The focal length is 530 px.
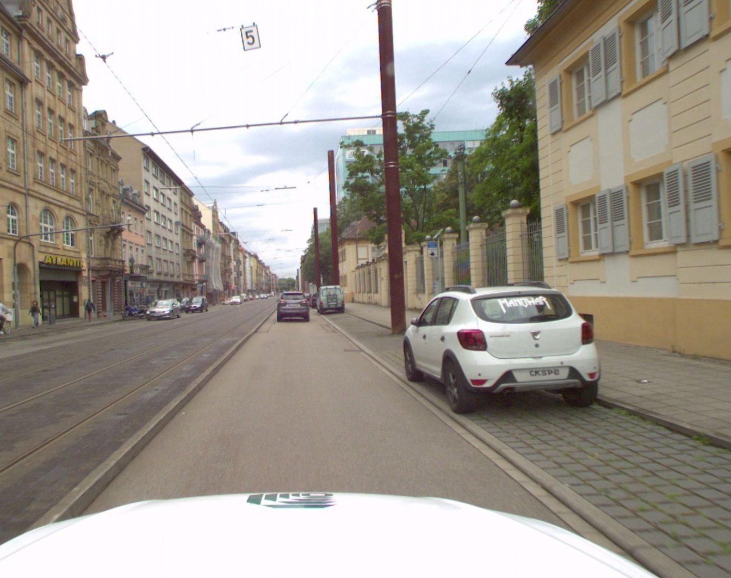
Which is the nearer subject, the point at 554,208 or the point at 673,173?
the point at 673,173

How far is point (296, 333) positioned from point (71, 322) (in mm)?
22159

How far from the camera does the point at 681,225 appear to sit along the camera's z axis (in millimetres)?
9881

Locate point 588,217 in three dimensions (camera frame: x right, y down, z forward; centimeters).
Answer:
(507, -166, 1349)

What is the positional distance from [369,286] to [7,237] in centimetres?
3274

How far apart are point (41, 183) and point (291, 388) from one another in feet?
106

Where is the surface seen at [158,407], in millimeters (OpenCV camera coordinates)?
(-2651, 1482, 6320)

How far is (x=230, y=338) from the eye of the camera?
16821mm

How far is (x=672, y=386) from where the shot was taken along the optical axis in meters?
7.45

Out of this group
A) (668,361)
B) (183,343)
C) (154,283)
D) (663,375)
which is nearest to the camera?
(663,375)

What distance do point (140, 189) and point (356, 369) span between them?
53.8 m

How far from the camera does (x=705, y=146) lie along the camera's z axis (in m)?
9.40

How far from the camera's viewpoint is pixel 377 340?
1699cm

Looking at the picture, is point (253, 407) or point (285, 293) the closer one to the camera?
point (253, 407)

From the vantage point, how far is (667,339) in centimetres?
1062

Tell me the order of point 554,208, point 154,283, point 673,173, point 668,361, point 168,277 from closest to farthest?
1. point 668,361
2. point 673,173
3. point 554,208
4. point 154,283
5. point 168,277

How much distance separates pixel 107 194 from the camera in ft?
146

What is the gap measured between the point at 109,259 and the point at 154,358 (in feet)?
114

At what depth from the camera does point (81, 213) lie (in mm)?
38425

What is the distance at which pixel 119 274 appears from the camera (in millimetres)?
44728

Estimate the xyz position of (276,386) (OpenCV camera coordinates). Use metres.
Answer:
(-1.57, 1.62, 8.71)

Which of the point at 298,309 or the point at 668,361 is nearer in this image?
the point at 668,361

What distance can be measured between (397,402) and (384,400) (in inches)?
9.9
